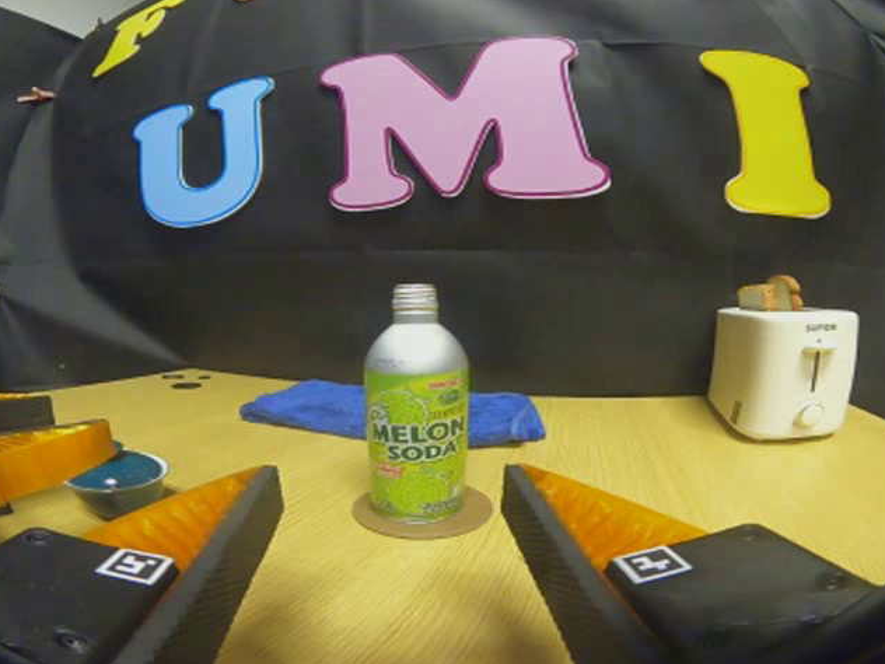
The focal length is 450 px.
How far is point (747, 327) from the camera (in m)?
0.36
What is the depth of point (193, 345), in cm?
76.9
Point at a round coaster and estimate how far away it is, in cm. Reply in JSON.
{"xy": [426, 533], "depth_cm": 27.7}
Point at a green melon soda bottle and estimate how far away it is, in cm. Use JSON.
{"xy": [417, 423], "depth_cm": 26.7}
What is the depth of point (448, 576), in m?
0.23
